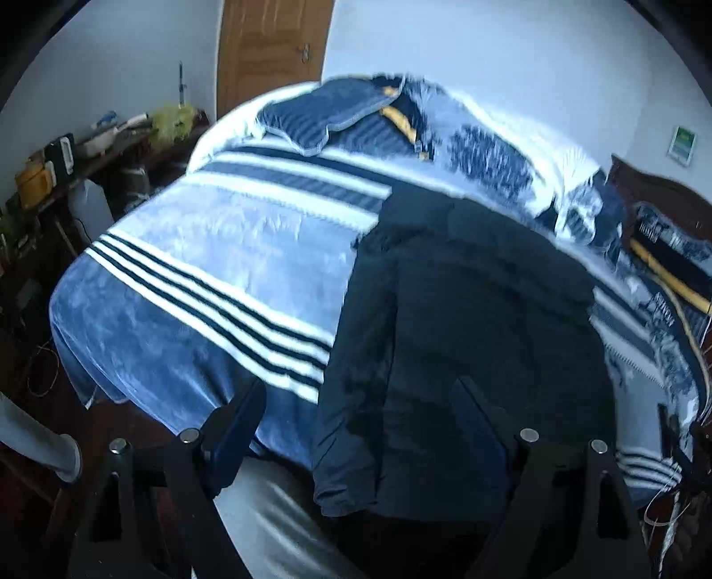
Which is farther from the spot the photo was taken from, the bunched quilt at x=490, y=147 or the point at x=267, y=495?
The bunched quilt at x=490, y=147

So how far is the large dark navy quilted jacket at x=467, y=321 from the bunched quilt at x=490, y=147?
0.740 metres

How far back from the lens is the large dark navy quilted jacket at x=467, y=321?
0.312 metres

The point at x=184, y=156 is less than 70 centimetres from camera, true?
No

